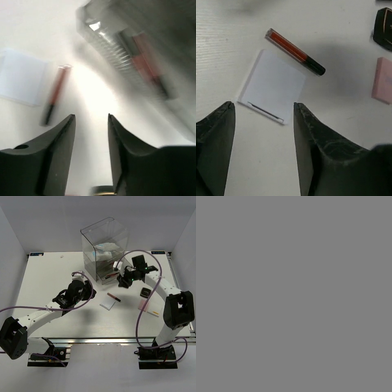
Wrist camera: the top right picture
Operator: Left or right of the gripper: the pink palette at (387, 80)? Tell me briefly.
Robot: It's right for the pink palette at (387, 80).
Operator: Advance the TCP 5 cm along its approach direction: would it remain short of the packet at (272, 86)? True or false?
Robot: true
